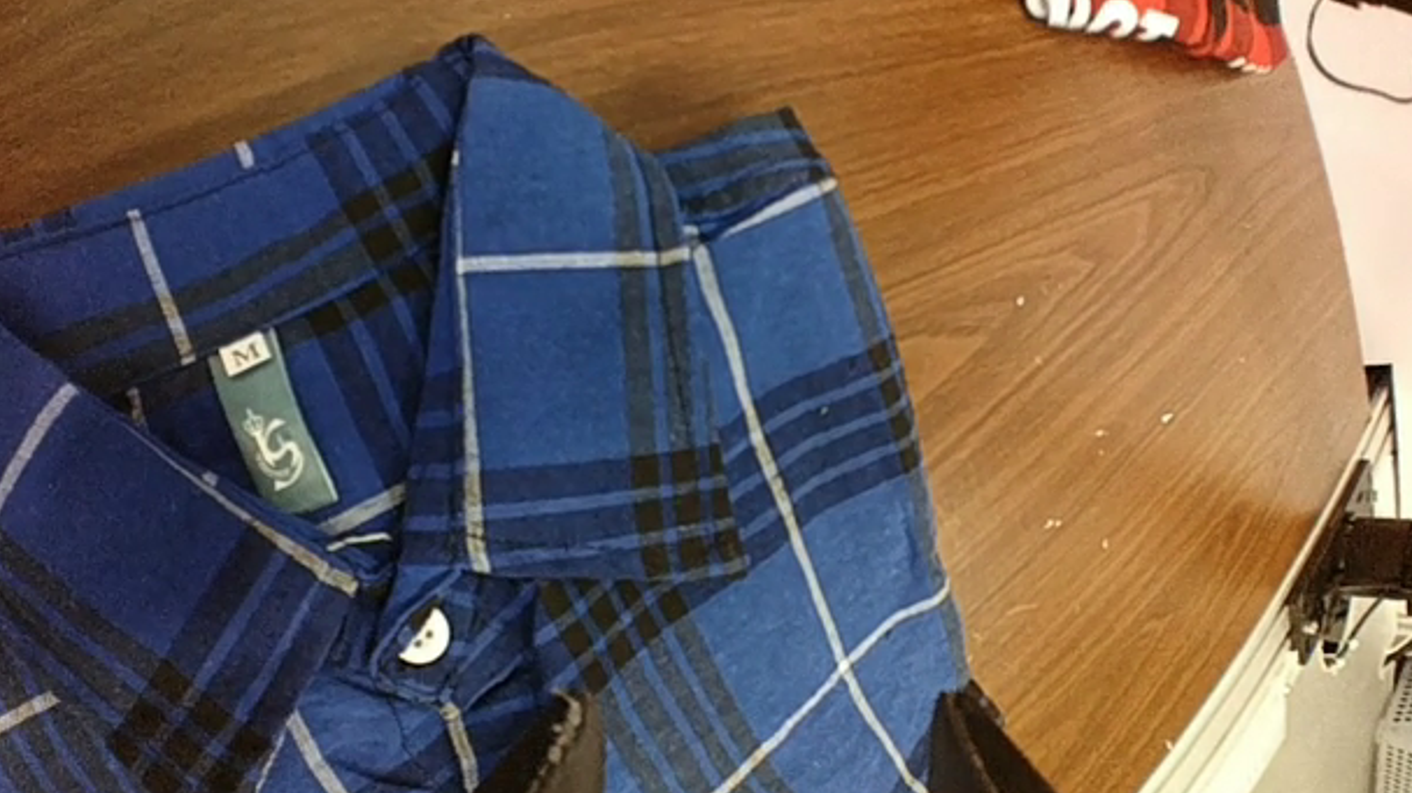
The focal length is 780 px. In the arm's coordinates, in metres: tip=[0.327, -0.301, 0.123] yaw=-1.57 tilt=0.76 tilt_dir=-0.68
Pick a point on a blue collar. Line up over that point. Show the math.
Blue collar: pixel (578, 329)
Spot straight below the gripper: (588, 619)
Gap right in the picture ~ -0.003 m
Gap up in the picture ~ 0.061 m
Picture right, in the arm's axes = (cos(yaw), sin(yaw)) = (cos(-1.57), sin(-1.57)) = (0.001, -1.000)
Picture up, in the arm's axes = (-sin(yaw), cos(yaw)) = (1.000, 0.001)
Move = gap right * picture right + gap up * picture up = -0.003 * (0.001, -1.000) + 0.061 * (1.000, 0.001) = (0.061, 0.003) m
New position = tip + move = (0.327, -0.301) + (0.061, 0.003) = (0.388, -0.298) m
Length of the move = sqrt(0.061**2 + 0.003**2) = 0.061 m
Lined up already (within 0.02 m)? 0.061 >= 0.02, so no
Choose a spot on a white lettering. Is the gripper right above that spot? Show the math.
White lettering: pixel (1108, 5)
Spot straight below the gripper: (588, 619)
Gap right in the picture ~ 0.227 m
Gap up in the picture ~ 0.225 m
Picture right, in the arm's axes = (cos(yaw), sin(yaw)) = (cos(-1.57), sin(-1.57)) = (0.001, -1.000)
Picture up, in the arm's axes = (-sin(yaw), cos(yaw)) = (1.000, 0.001)
Move = gap right * picture right + gap up * picture up = 0.227 * (0.001, -1.000) + 0.225 * (1.000, 0.001) = (0.225, -0.227) m
New position = tip + move = (0.327, -0.301) + (0.225, -0.227) = (0.552, -0.528) m
Length of the move = sqrt(0.225**2 + (-0.227)**2) = 0.320 m
Lined up (within 0.02 m)? 0.320 >= 0.02, so no
